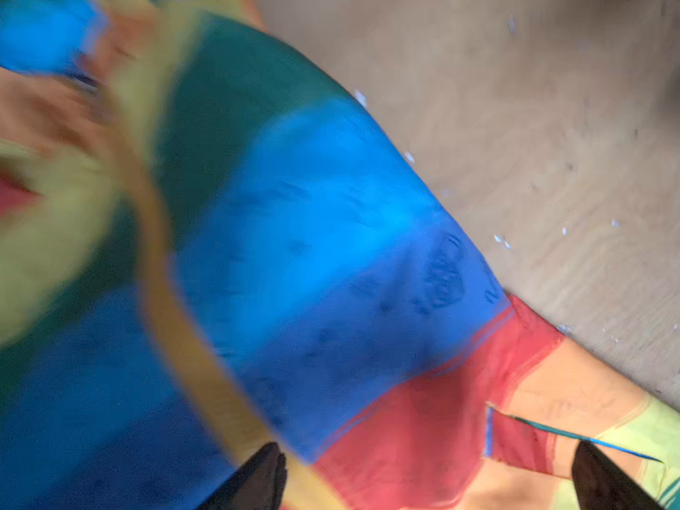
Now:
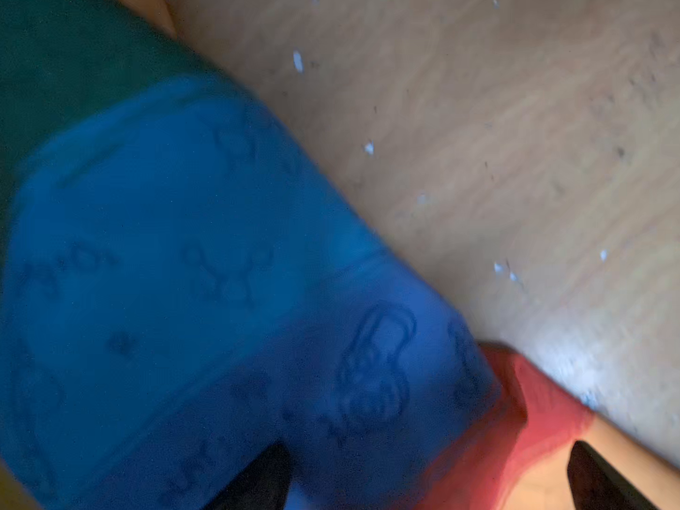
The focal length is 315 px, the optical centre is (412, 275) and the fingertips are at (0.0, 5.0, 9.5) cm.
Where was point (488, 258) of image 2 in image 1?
[490, 233]
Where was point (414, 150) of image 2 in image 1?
[440, 160]
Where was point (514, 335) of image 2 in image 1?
[512, 284]
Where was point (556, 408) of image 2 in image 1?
[541, 332]
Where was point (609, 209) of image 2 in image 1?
[566, 202]
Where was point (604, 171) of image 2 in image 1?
[561, 178]
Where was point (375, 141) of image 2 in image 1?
[414, 153]
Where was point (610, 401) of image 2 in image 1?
[575, 328]
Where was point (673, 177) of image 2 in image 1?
[603, 183]
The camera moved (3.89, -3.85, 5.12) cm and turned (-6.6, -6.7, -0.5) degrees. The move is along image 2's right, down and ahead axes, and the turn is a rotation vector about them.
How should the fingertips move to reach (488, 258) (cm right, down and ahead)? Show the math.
Match in image 1: (490, 233)
Lens distortion: small
Corrected for the turn = (490, 233) rotated by (6.6, 6.7, 0.5) degrees = (533, 194)
Parallax in y = 194 − 258 = -64 px
Pixels from centre = 194 − 275 = -81 px
Depth = (focal length × move down − pixels from centre × move ahead) / parallax = (315 × (-3.85) − (-81) × 5.12) / (-64) = (-1212.75 − (-414.72)) / (-64) = -798.03 / (-64) = 12.5 cm
Right of the camera = (x − centre x) × depth / focal length = (488 − 412) × 12.5 / 315 = 3.0 cm
Down from the camera = (y − centre y) × depth / focal length = (258 − 275) × 12.5 / 315 = -0.7 cm
From the fingertips = (right, down, depth) − fingertips = (3.0, -0.7, 12.5) − (0.0, 5.0, 9.5) = (3.0, -5.7, 3.0) cm
Between the fingers? no
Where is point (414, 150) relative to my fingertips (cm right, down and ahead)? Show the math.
Match in image 1: (440, 160)
Lens distortion: small
Corrected for the turn = (440, 160) rotated by (6.6, 6.7, 0.5) degrees = (481, 115)
Parallax in x = 481 − 414 = 67 px
Pixels from centre = 481 − 412 = 69 px
Depth = (focal length × move right − pixels from centre × move ahead) / parallax = (315 × 3.89 − 69 × 5.12) / 67 = (1225.35 − 353.28) / 67 = 872.07 / 67 = 13.0 cm
Right of the camera ≈ 0.1 cm
Down from the camera ≈ -4.9 cm
From the fingertips = (right, down, depth) − fingertips = (0.1, -4.9, 13.0) − (0.0, 5.0, 9.5) = (0.1, -9.9, 3.5) cm
Between the fingers? no
